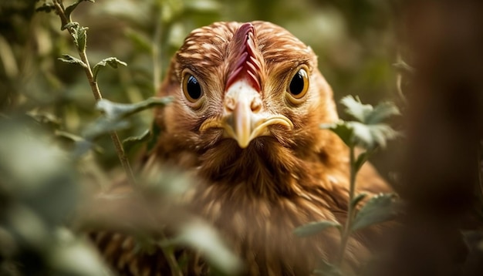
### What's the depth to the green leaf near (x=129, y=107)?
around 242 millimeters

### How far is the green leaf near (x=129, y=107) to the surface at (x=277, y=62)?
around 80 millimeters

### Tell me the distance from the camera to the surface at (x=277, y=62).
around 309 millimeters

